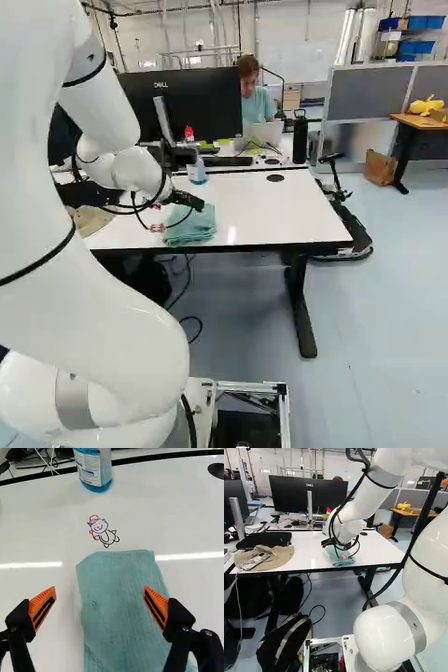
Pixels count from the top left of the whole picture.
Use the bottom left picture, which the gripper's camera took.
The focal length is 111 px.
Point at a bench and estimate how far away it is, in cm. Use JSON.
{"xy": [38, 541], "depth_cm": 30.4}
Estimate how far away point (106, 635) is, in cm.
18.6
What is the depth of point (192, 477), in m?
0.33
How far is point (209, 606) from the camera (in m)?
0.20
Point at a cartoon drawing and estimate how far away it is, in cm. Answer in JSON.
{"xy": [99, 526], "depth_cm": 29.9}
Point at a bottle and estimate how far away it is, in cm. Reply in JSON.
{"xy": [92, 469], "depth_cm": 29.2}
